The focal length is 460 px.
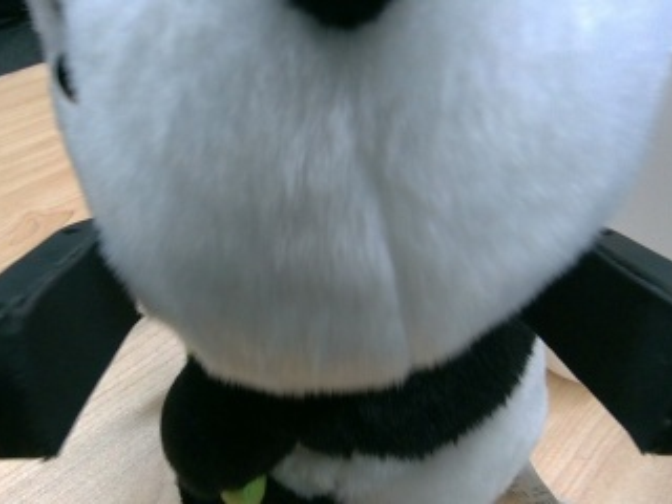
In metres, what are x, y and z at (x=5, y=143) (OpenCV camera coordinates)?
(-0.228, -0.075, 0.296)

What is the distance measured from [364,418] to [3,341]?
0.062 meters

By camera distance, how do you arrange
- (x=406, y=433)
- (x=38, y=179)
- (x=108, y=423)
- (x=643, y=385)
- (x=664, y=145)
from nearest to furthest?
(x=643, y=385)
(x=406, y=433)
(x=664, y=145)
(x=108, y=423)
(x=38, y=179)

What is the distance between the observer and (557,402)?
21.8 centimetres

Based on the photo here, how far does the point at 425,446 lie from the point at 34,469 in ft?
0.537

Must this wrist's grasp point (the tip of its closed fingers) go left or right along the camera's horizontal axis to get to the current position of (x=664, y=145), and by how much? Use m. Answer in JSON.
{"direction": "right", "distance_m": 0.092}

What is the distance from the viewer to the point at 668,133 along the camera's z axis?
0.127 m

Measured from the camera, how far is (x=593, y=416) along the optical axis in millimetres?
216

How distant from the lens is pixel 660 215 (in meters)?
0.142

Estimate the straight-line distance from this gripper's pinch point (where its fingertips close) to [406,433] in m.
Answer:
0.048

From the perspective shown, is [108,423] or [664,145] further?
[108,423]

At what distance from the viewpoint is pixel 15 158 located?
11.34 inches

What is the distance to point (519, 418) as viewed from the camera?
0.406 ft

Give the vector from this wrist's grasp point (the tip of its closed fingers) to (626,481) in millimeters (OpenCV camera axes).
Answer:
(125, 101, 91)

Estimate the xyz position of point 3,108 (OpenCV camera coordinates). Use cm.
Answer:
(-24.9, -10.8, 32.1)

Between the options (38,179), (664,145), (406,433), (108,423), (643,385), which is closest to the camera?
(643,385)

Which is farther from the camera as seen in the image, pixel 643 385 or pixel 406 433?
pixel 406 433

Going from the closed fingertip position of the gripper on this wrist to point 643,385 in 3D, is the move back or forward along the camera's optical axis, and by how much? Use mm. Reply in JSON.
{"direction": "back", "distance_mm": 35}

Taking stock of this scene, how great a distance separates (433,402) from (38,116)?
35.2cm

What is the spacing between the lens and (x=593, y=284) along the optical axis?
82 mm

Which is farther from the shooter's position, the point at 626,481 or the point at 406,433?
the point at 626,481

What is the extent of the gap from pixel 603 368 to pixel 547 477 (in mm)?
143

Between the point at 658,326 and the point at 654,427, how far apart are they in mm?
15

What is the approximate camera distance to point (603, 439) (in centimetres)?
20.9

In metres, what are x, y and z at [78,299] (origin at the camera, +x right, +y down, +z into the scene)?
(-0.043, 0.008, 0.073)

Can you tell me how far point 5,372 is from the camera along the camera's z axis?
2.32 inches
